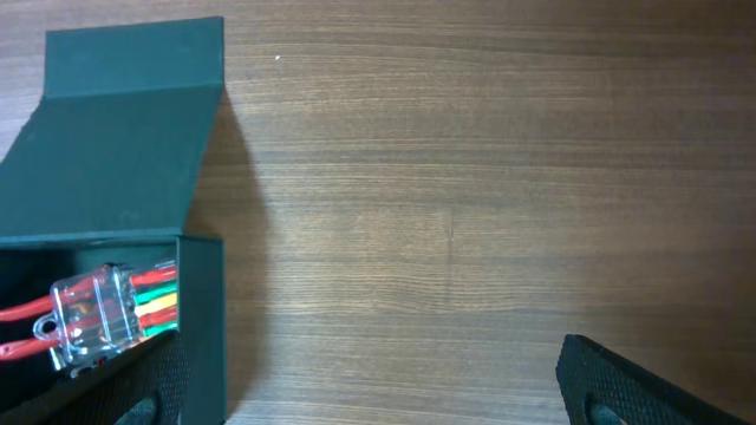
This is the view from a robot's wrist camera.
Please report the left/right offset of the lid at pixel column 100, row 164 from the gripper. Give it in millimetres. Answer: Left: 257 mm.
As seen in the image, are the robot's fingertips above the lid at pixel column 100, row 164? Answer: No.
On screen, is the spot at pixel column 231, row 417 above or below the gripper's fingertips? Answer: Below.
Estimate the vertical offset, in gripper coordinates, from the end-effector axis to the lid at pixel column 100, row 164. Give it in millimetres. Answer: Down: 36 mm.
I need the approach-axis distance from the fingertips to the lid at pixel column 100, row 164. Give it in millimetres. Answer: 267 mm.
